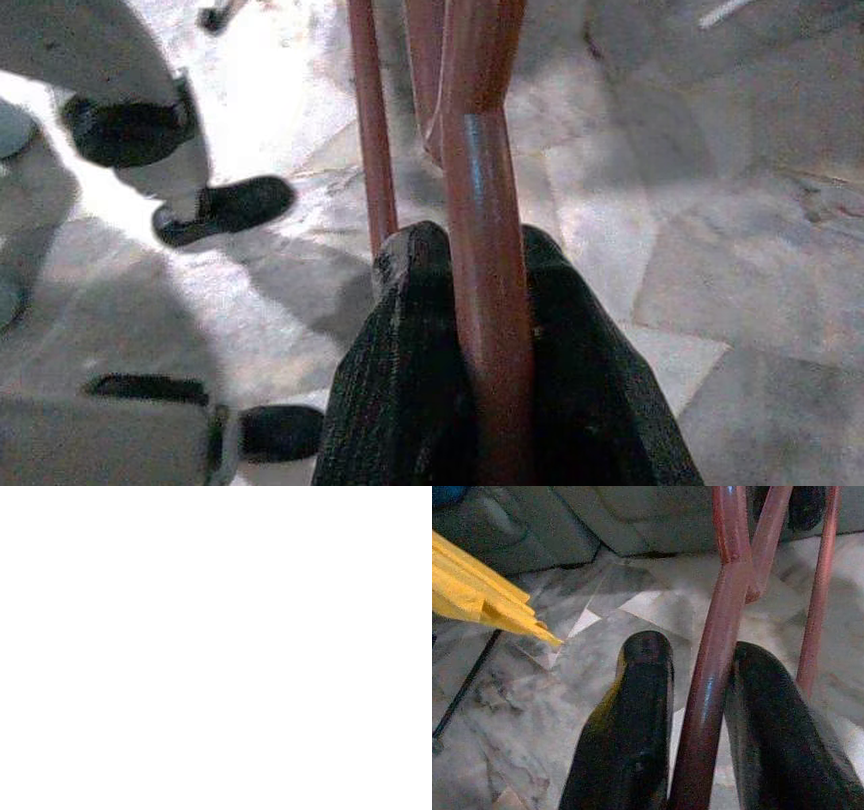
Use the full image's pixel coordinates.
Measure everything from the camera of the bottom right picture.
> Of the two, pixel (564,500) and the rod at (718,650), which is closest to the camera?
The rod at (718,650).
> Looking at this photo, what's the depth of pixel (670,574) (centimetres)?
Approx. 111.9 centimetres.
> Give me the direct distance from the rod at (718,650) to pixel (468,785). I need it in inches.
Approx. 45.7 inches.
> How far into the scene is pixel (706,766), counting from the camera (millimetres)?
Approx. 72 millimetres.
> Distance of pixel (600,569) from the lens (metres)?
Approx. 1.302 metres.
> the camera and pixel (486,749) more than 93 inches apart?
No.
